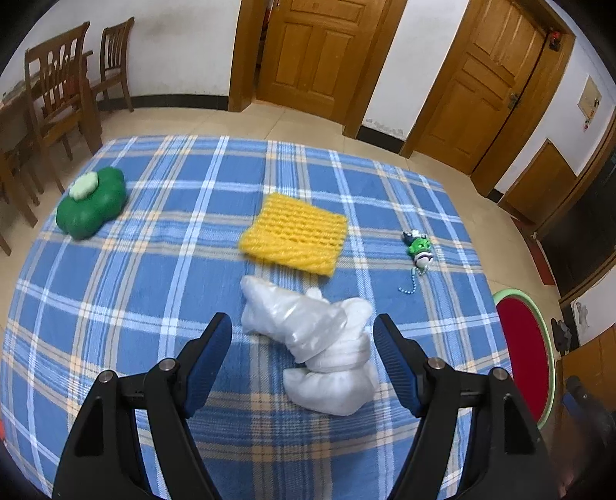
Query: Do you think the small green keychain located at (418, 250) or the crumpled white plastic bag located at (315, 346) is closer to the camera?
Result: the crumpled white plastic bag
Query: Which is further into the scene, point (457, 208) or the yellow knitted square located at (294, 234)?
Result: point (457, 208)
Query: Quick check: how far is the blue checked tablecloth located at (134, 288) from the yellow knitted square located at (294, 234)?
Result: 14.0 centimetres
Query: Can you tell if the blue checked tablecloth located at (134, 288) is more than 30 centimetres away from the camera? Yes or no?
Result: no
